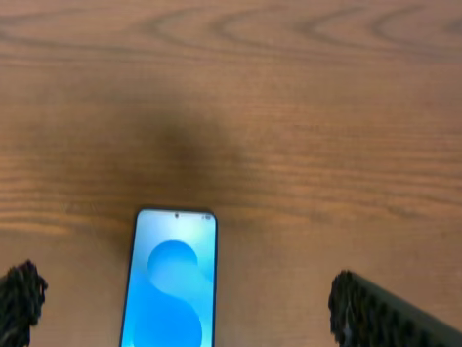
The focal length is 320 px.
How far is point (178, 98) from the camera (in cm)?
34.8
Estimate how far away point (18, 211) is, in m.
0.293
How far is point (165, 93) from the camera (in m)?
0.350
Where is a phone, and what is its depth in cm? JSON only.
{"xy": [171, 280], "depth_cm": 26.6}
